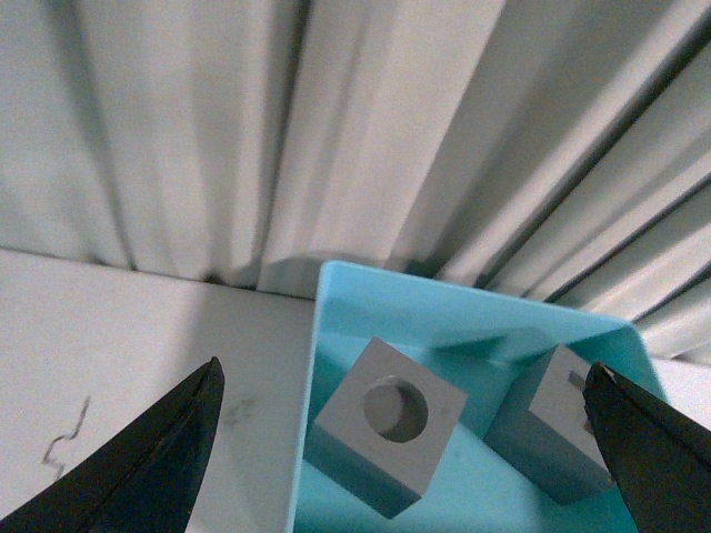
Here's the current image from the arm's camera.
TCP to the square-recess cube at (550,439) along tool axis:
16.4 centimetres.
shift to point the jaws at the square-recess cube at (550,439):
Right: 14.9 centimetres; down: 22.5 centimetres.
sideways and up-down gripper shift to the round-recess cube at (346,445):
Left: 1.5 centimetres; down: 18.2 centimetres.
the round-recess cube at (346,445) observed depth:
30.0 centimetres.
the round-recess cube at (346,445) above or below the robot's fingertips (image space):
Below.
